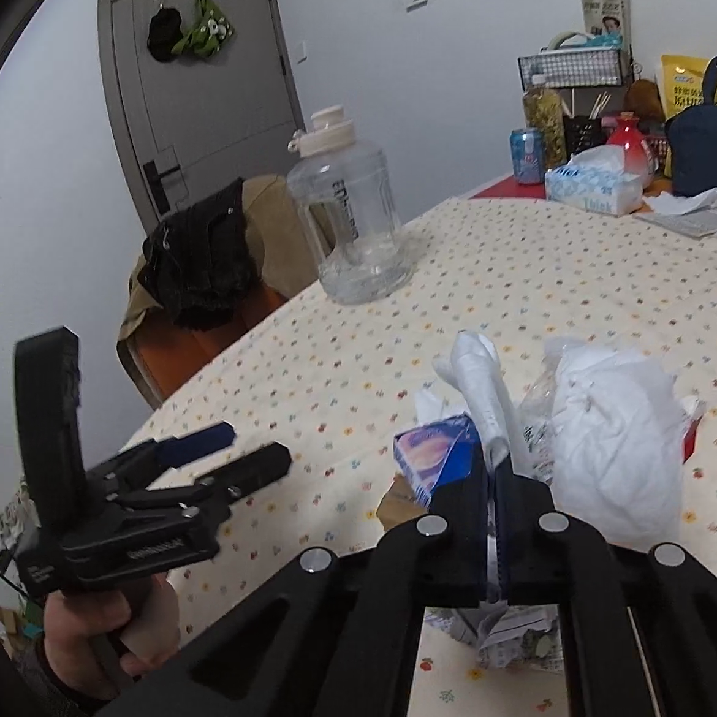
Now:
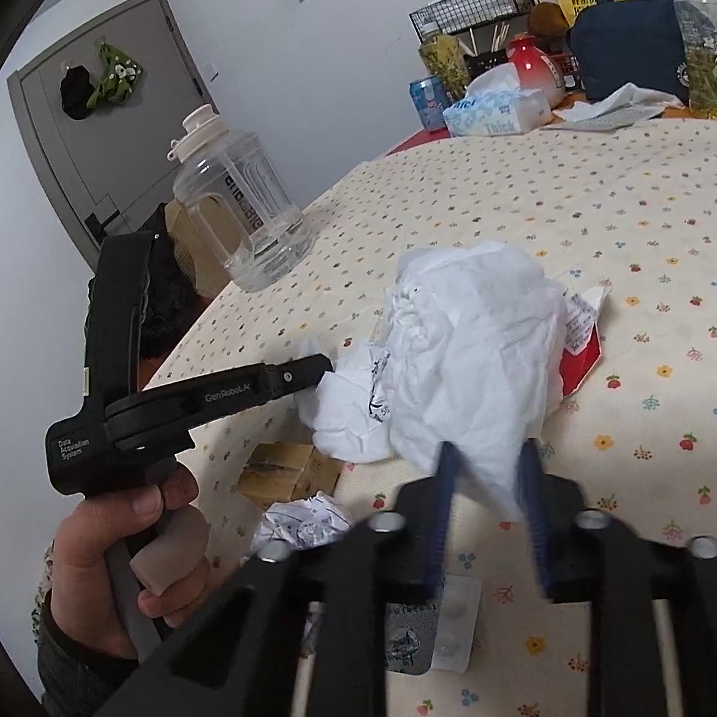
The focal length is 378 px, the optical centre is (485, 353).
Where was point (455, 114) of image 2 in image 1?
[557, 179]
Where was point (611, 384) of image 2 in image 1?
[696, 474]
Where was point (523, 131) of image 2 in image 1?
[618, 214]
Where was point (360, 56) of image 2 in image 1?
[455, 83]
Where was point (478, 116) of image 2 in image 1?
[579, 188]
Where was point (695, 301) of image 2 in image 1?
out of view
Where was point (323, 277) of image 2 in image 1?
[432, 316]
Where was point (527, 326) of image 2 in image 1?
[673, 431]
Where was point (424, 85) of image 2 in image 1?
[525, 138]
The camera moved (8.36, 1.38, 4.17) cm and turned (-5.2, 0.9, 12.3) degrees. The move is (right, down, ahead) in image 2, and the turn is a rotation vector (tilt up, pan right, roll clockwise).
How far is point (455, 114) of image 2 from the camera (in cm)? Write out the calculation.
In image 1: (557, 179)
Lens distortion: too large to triangulate
Estimated depth: about 47.7 cm
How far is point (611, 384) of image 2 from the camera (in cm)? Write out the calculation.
In image 1: (696, 474)
Lens distortion: too large to triangulate
Estimated depth: about 17.0 cm
